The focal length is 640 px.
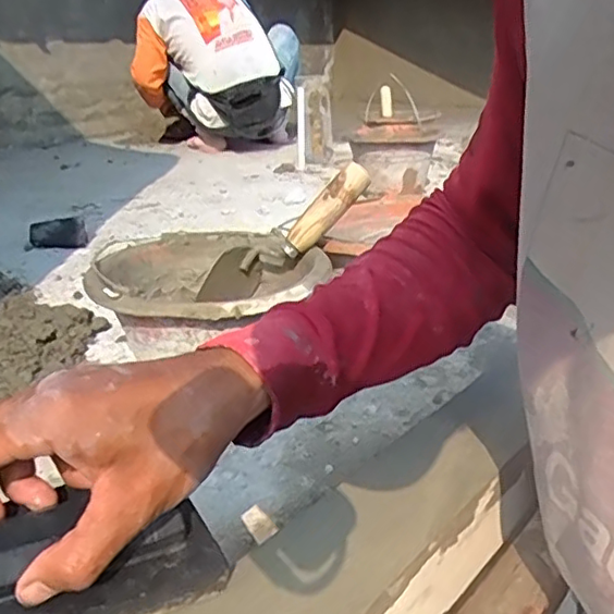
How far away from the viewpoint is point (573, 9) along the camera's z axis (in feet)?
0.851

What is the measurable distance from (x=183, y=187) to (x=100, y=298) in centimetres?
128.8

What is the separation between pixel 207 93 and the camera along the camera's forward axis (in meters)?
2.272

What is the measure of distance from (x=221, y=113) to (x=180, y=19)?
13.04 inches

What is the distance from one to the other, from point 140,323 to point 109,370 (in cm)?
33.5

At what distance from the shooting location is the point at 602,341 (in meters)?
0.276

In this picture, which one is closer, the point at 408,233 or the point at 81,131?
the point at 408,233

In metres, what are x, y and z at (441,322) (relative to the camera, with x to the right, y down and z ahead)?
(0.085, 0.010, 0.405)

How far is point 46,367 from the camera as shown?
0.802 meters

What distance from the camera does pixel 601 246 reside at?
0.874ft

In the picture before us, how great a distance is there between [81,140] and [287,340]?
2.511 m

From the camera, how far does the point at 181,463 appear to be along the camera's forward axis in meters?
0.291

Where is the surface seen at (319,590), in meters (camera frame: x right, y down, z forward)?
(0.007, 0.148, 0.335)

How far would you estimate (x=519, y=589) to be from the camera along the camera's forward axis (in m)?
0.399

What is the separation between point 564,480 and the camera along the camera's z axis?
0.325m

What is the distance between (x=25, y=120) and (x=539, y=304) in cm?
254.6

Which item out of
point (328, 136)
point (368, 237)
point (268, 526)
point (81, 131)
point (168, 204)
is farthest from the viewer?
point (81, 131)

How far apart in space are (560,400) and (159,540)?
0.211 m

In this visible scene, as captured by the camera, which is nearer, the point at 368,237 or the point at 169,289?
the point at 169,289

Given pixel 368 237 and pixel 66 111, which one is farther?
pixel 66 111

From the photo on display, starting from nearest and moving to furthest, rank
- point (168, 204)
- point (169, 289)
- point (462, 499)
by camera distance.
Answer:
point (462, 499) → point (169, 289) → point (168, 204)

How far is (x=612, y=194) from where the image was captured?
0.258 metres

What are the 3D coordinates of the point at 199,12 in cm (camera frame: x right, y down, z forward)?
(-36.3, -99.7, 217.3)
